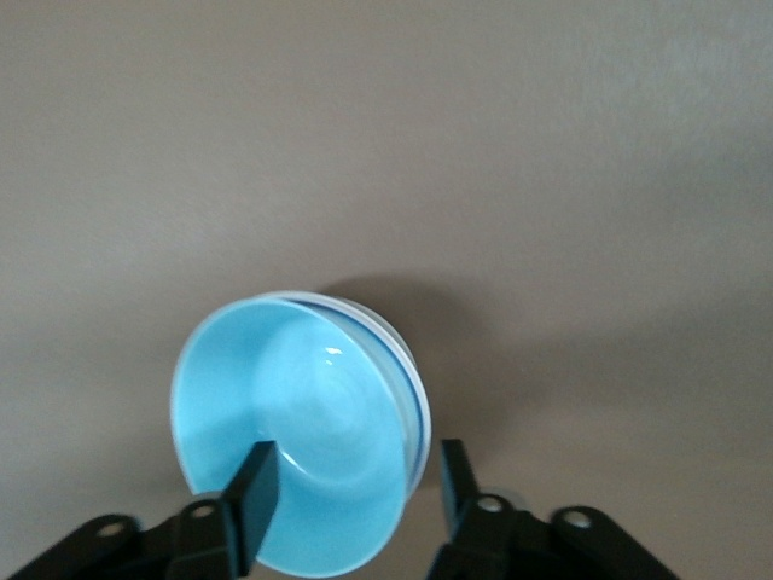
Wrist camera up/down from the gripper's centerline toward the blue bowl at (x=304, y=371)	Up
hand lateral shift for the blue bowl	Left 0.030 metres
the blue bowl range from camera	0.230 metres
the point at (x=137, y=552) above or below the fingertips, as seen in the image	Below
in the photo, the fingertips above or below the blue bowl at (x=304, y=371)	Below
